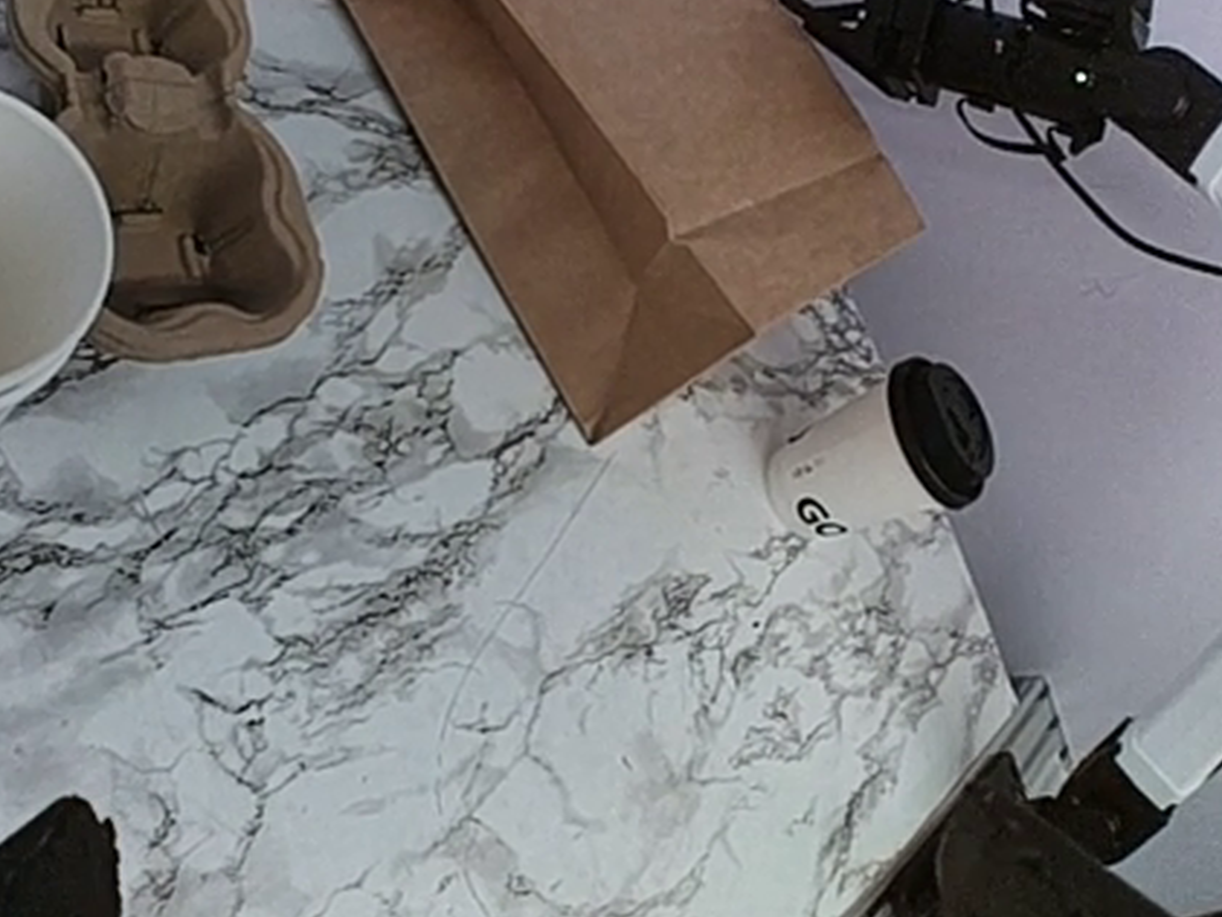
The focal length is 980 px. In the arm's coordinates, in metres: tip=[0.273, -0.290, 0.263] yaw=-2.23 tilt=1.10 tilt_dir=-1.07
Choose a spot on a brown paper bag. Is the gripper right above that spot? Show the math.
Brown paper bag: pixel (663, 172)
Where the gripper would land: (46, 835)
Error right in the image ≈ 0.196 m
Error up in the image ≈ 0.290 m
Image right, in the arm's axes = (cos(yaw), sin(yaw)) = (cos(-2.23), sin(-2.23)) = (-0.612, -0.790)
Image up, in the arm's axes = (-sin(yaw), cos(yaw)) = (0.790, -0.612)
Move = error right × image right + error up × image up = 0.196 × (-0.612, -0.790) + 0.290 × (0.790, -0.612) = (0.109, -0.332) m
Goal = tip + move = (0.273, -0.290) + (0.109, -0.332) = (0.382, -0.622) m
Length of the move = √(0.109² + (-0.332)²) = 0.349 m
Lined up (within 0.02 m)? 0.349 ≥ 0.02, so no
